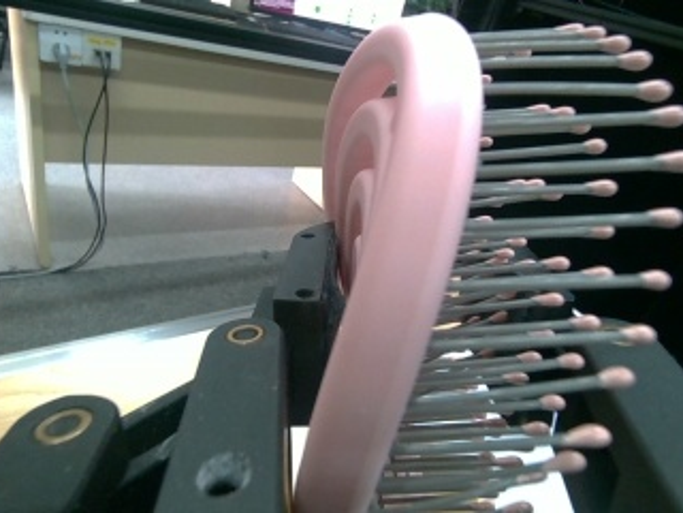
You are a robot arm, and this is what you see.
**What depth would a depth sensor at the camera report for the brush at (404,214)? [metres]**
0.05 m or so.

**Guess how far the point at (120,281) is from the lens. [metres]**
I'd estimate 1.45 m.

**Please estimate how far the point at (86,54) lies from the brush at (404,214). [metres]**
The distance is about 1.36 m.

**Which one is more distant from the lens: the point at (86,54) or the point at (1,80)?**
That's the point at (1,80).

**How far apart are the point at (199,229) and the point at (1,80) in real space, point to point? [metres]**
About 1.78 m apart.

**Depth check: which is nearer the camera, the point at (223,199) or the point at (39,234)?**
It's the point at (39,234).

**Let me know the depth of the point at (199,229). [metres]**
Approximately 1.80 m.

